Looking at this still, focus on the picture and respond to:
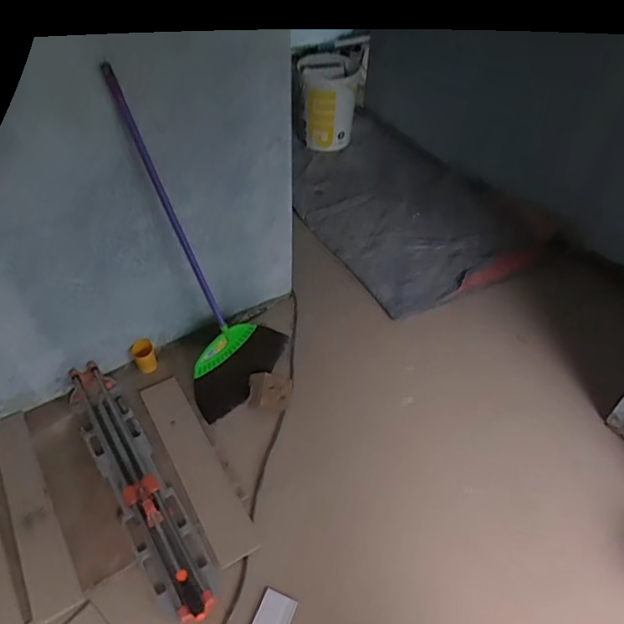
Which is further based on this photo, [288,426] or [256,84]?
[288,426]

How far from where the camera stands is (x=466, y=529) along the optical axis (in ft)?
5.04

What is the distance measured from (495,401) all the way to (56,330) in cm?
135.1

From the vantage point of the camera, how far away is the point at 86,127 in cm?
115.7

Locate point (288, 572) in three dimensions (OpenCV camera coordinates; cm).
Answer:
(-6.0, 65.0, 132.5)

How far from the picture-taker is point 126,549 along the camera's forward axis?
50.77 inches

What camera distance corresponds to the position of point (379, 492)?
5.173 ft

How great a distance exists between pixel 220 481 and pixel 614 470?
112.9cm

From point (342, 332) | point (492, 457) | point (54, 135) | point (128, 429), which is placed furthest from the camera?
point (342, 332)

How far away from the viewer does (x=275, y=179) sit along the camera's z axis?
1569 mm

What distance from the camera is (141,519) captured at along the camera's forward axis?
1291mm

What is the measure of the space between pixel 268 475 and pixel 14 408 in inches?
29.51

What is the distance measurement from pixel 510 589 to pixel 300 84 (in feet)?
6.85

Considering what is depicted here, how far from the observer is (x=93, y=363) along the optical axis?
61.88 inches

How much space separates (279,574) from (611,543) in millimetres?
905

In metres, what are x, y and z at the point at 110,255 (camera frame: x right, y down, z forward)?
(-0.524, -0.147, 1.383)

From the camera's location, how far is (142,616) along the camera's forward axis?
47.62 inches

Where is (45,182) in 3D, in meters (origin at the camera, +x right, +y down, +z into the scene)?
(-0.611, -0.297, 1.218)

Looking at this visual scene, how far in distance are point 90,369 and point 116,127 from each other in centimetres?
74.4

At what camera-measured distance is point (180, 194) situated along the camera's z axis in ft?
4.84

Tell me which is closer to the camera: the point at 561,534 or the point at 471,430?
the point at 561,534

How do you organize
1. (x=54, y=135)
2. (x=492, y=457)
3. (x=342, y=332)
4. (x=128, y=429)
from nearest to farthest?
1. (x=54, y=135)
2. (x=128, y=429)
3. (x=492, y=457)
4. (x=342, y=332)

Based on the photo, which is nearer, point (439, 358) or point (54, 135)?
point (54, 135)
